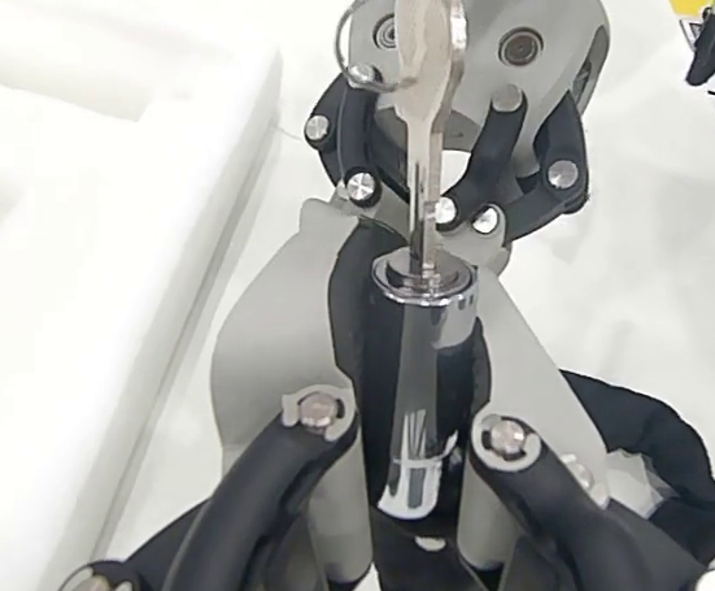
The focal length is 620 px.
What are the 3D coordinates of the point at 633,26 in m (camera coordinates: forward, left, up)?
(0.462, -0.216, 0.211)

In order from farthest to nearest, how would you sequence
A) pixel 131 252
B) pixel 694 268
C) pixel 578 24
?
1. pixel 694 268
2. pixel 131 252
3. pixel 578 24

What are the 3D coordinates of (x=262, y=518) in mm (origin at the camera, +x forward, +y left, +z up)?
(77, 11, -27)

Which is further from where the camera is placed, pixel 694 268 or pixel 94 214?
pixel 694 268

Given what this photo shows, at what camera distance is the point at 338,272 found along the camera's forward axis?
0.11 meters

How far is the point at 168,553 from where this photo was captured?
8.3 centimetres

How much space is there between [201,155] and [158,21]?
0.09 meters

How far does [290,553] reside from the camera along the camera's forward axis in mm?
81

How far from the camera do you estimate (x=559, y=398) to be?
9.3 centimetres

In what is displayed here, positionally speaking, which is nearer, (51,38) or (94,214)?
(94,214)

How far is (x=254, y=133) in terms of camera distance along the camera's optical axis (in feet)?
1.04

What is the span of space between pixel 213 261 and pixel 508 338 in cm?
21.9

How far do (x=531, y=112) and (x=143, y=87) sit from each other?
0.21 meters

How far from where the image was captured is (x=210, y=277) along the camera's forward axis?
29.5cm

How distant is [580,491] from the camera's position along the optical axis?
76 mm

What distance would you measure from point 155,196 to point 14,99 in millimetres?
86

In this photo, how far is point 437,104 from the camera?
100 millimetres
